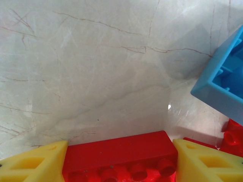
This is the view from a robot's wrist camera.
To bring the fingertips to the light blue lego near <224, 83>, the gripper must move 0.044 m to the right, 0.047 m up and 0.010 m back.
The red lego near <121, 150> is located 0.008 m from the end effector's fingertips.
